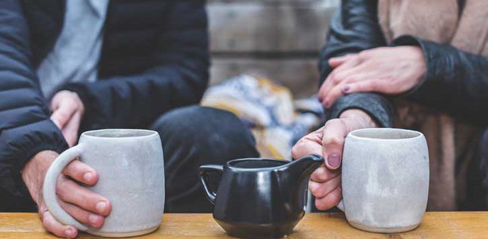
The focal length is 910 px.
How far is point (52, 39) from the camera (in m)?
1.223
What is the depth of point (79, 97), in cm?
117.7
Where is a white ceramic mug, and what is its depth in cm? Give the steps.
Position in the image: (385, 180)
Opposite edges: (382, 231), (386, 128)
Span in the image = sqrt((386 - 382)^2 + (231 - 128)^2) = 103 px
Real span: about 9.6 cm
Distance from the camera = focal length * real span / span in the image = 910 * 9.6 / 103 = 84.8 cm
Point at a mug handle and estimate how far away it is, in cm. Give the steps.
Position in the image: (52, 187)
Opposite edges: (60, 221), (62, 152)
Span in the image = sqrt((62 - 60)^2 + (221 - 152)^2) = 69 px
Real span: about 6.3 cm
Distance from the camera = focal length * real span / span in the image = 910 * 6.3 / 69 = 83.1 cm
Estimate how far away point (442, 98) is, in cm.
110.7
